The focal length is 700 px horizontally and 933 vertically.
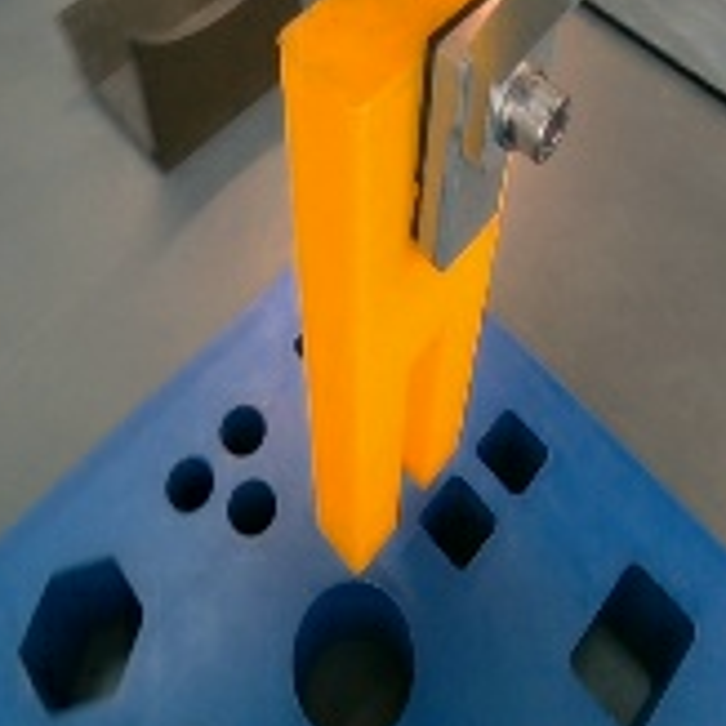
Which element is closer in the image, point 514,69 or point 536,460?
point 514,69

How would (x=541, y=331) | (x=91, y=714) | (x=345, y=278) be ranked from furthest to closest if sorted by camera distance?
(x=541, y=331) > (x=91, y=714) > (x=345, y=278)

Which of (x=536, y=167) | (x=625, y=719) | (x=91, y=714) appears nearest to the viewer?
(x=91, y=714)

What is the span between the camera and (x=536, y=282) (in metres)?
0.384

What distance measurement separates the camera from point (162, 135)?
1.325 feet

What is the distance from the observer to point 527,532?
268 mm

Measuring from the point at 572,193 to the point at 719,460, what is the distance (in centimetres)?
14.3

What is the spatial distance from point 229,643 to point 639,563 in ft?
0.498

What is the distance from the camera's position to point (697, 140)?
1.418 ft

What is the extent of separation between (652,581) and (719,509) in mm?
87

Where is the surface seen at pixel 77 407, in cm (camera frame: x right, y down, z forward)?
(-14.3, 1.6, 34.9)

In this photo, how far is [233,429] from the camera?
29.6 centimetres

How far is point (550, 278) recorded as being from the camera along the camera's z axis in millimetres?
385

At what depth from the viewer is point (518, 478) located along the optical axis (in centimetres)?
31.3

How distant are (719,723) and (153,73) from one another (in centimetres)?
34.6

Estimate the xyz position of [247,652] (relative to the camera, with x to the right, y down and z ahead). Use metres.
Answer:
(-0.041, 0.076, 0.249)

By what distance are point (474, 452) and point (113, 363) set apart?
19.2 centimetres

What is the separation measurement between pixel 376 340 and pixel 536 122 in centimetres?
5.6

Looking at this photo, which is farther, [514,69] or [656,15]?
[656,15]

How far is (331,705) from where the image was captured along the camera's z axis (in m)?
0.286

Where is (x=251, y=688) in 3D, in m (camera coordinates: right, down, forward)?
(-0.038, 0.084, 0.243)

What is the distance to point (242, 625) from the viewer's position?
0.829ft
